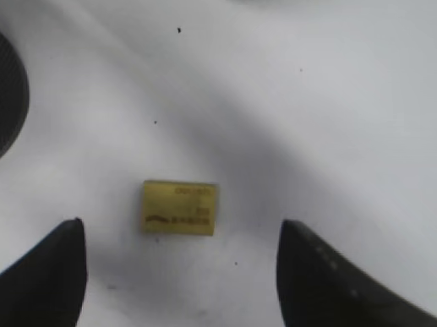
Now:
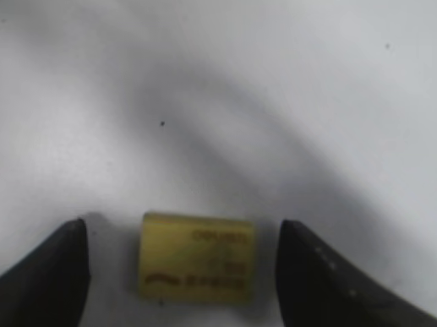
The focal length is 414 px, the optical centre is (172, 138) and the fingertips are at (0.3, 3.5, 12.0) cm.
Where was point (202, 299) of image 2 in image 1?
[182, 231]
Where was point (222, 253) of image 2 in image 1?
[195, 202]
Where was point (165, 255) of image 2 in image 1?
[158, 204]
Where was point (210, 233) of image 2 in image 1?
[186, 189]
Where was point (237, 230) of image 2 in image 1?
[204, 187]
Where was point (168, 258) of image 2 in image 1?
[159, 205]
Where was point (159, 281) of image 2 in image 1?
[154, 220]
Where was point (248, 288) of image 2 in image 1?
[212, 224]
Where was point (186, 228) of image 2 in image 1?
[171, 186]
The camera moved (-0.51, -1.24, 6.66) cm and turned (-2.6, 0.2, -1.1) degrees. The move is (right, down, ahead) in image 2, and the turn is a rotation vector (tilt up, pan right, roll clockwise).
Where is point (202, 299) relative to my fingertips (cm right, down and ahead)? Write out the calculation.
In image 1: (182, 231)
Lens distortion: small
With the camera's turn undone = (182, 231) rotated by (2.6, -0.2, 1.1) degrees = (179, 212)
Disparity in y = 212 - 299 = -87 px
Pixels from centre = 212 - 138 = 74 px
Depth = (focal length * move down - pixels from centre * move ahead) / disparity = (414 * (-1.24) - 74 * 6.66) / (-87) = (-513.36 - 492.84) / (-87) = -1006.2 / (-87) = 11.6 cm
Right of the camera = (x - centre x) * depth / focal length = (202 - 172) * 11.6 / 414 = 0.8 cm
Down from the camera = (y - centre y) * depth / focal length = (299 - 138) * 11.6 / 414 = 4.5 cm
Offset = (right, down, depth) - fingertips = (0.8, 4.5, 11.6) - (0.3, 3.5, 12.0) = (0.5, 1.0, -0.4) cm
Would the fingertips close on that exact spot? yes
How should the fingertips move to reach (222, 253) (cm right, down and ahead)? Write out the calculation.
In image 1: (195, 202)
Lens distortion: small
With the camera's turn undone = (195, 202) rotated by (2.6, -0.2, 1.1) degrees = (192, 183)
Disparity in y = 183 - 253 = -70 px
Pixels from centre = 183 - 138 = 45 px
Depth = (focal length * move down - pixels from centre * move ahead) / disparity = (414 * (-1.24) - 45 * 6.66) / (-70) = (-513.36 - 299.7) / (-70) = -813.06 / (-70) = 11.6 cm
Right of the camera = (x - centre x) * depth / focal length = (222 - 172) * 11.6 / 414 = 1.4 cm
Down from the camera = (y - centre y) * depth / focal length = (253 - 138) * 11.6 / 414 = 3.2 cm
Offset = (right, down, depth) - fingertips = (1.4, 3.2, 11.6) - (0.3, 3.5, 12.0) = (1.1, -0.3, -0.4) cm
Would the fingertips close on that exact spot? yes
